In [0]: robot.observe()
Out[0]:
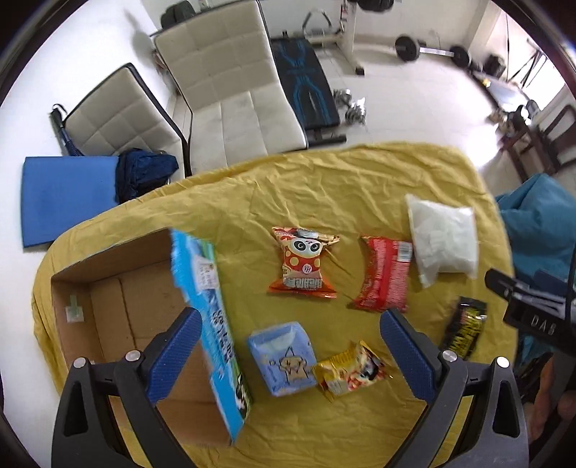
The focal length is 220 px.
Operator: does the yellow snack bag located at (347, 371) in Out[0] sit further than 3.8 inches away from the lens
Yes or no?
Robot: Yes
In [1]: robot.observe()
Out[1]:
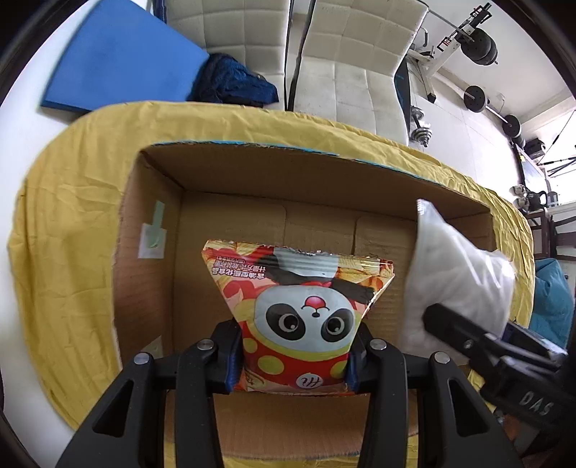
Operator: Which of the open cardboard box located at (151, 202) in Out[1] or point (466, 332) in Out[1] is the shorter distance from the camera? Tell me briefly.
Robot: Point (466, 332) in Out[1] is closer.
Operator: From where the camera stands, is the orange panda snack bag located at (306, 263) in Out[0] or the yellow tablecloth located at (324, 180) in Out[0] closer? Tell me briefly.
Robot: Going with the orange panda snack bag.
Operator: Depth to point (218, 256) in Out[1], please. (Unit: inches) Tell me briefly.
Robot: Roughly 3.5 inches from the viewpoint.
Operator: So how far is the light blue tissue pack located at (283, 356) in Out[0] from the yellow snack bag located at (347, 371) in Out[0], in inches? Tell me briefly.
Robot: ~3.3 inches
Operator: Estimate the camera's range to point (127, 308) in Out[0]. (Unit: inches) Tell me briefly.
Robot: 11.6 inches or so.
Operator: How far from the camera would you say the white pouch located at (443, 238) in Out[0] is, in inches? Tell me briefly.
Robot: Approximately 9.1 inches.
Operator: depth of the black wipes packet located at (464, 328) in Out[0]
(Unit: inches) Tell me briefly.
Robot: I'd estimate 8.9 inches.
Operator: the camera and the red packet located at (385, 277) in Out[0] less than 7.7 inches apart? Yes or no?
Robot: No
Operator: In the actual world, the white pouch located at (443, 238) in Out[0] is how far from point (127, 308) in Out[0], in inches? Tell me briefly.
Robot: approx 19.4 inches
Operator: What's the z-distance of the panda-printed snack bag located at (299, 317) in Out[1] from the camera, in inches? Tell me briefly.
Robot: 2.9 inches or so.
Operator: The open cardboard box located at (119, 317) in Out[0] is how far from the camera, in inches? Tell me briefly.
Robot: Somewhere near 11.6 inches.
